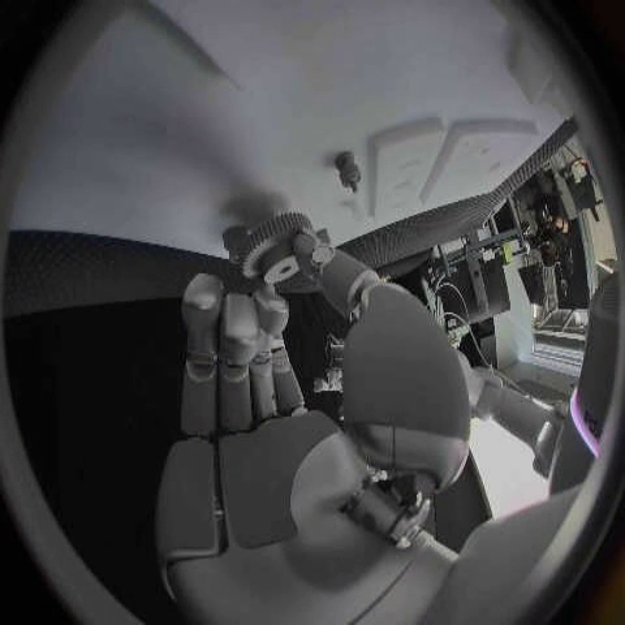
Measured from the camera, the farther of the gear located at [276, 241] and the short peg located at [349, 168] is the gear.
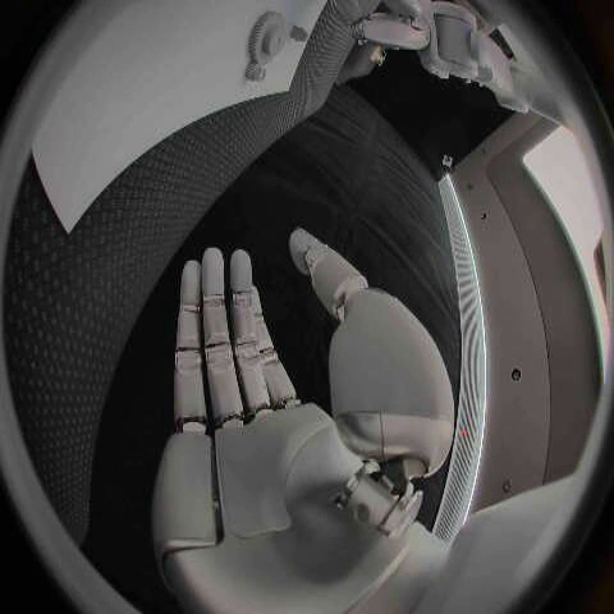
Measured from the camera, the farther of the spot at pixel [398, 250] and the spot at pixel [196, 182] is the spot at pixel [398, 250].
